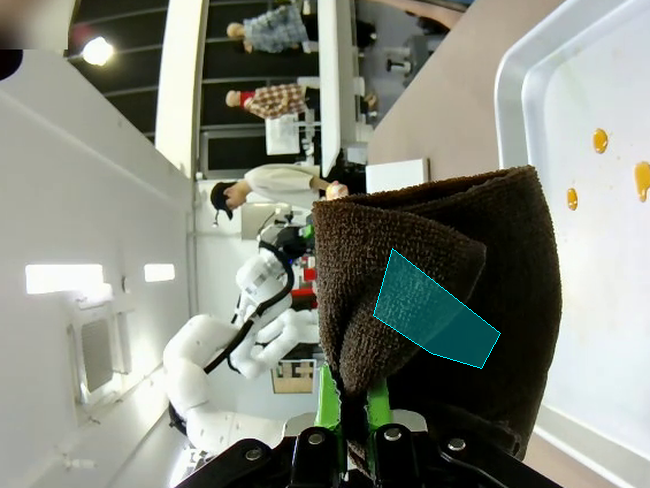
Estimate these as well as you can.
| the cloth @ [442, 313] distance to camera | 0.11 metres |
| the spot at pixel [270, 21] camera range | 4.55 metres |
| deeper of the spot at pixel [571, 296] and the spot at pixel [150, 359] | The spot at pixel [150, 359] |
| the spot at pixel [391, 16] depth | 3.18 metres |
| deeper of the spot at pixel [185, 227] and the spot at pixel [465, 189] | The spot at pixel [185, 227] |
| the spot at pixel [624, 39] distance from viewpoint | 0.22 metres |
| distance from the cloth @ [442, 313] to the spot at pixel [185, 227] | 6.06 metres |
